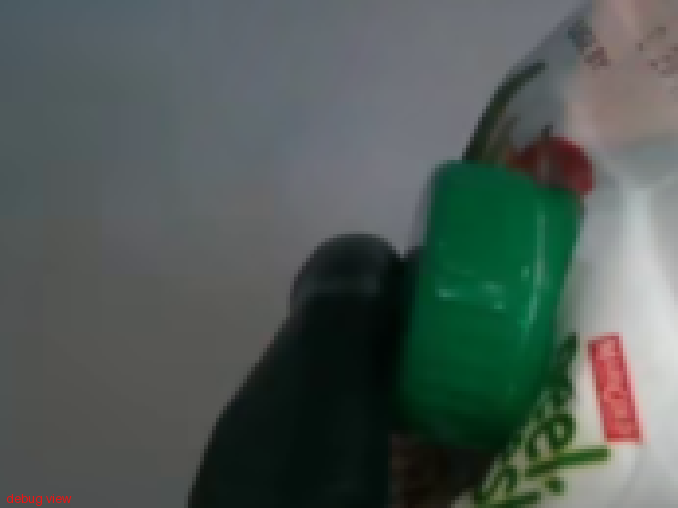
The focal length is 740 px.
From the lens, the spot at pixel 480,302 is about 64 millimeters away.
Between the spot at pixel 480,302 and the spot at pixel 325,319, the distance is 15 millimeters.
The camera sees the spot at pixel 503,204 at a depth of 66 millimeters.
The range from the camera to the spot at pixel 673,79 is 74 millimeters.
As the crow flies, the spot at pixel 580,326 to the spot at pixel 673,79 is 31 millimeters.
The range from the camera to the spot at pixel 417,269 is 68 millimeters.
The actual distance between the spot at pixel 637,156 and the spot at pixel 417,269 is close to 25 millimeters.
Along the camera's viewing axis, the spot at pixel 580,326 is 64 millimeters out.
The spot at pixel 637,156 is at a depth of 70 millimeters.
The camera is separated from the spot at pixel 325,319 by 70 millimeters.
